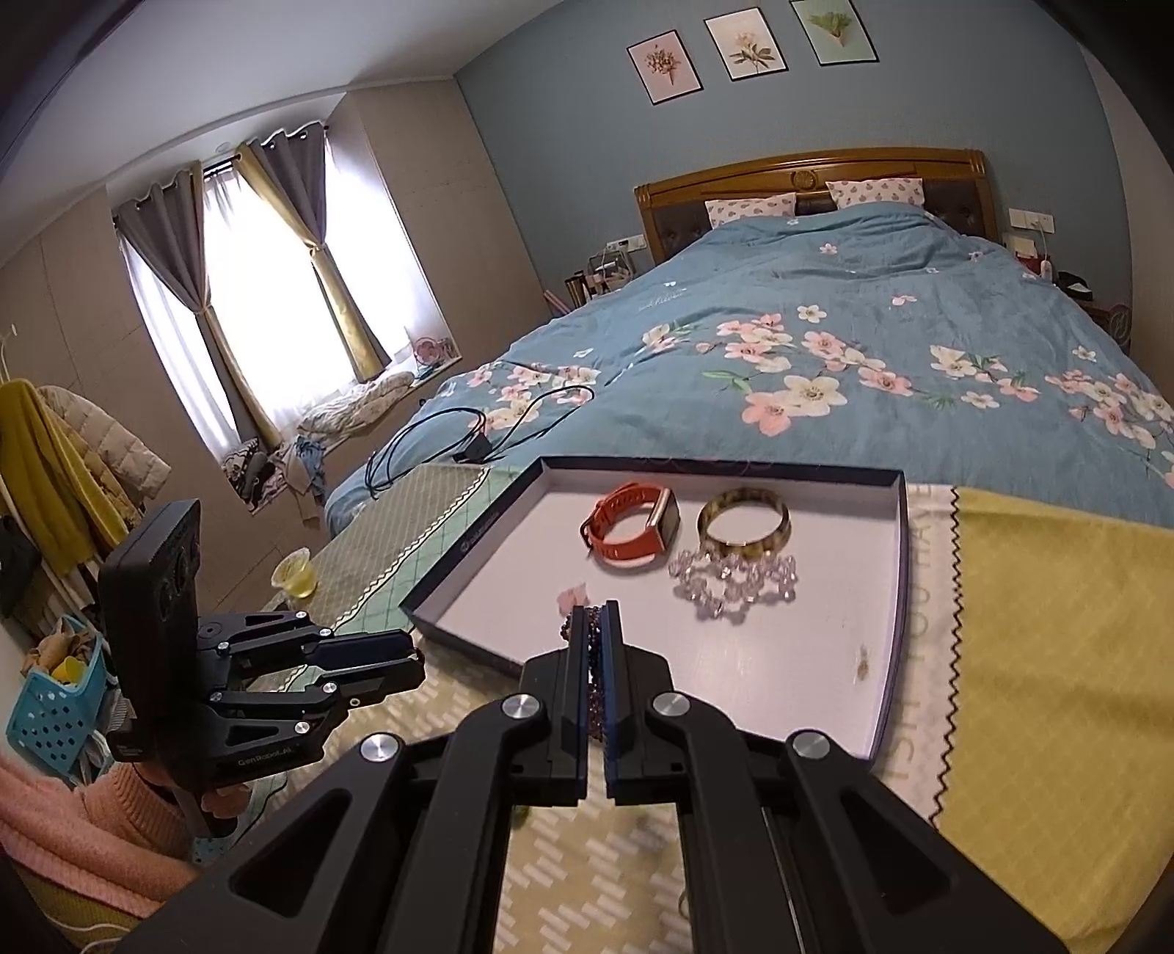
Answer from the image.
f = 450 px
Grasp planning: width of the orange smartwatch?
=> It's about 0.070 meters across.
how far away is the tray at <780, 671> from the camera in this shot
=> 0.200 meters or so.
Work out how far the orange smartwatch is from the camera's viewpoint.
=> About 0.291 meters from the camera.
